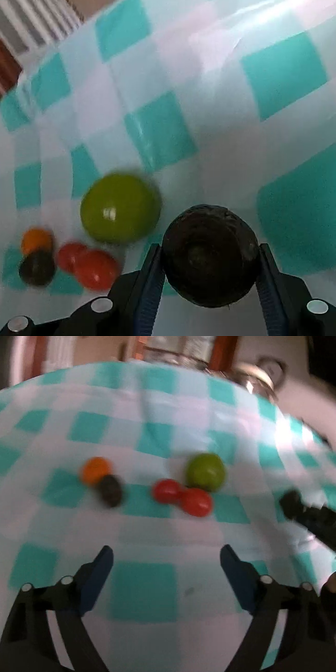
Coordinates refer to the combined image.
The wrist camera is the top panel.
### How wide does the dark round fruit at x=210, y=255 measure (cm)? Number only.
3.8

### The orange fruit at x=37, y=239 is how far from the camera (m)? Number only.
0.266

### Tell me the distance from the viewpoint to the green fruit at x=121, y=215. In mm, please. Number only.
199

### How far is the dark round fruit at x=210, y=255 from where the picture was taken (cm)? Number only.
10.3

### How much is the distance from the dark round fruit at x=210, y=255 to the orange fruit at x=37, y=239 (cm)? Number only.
25.0

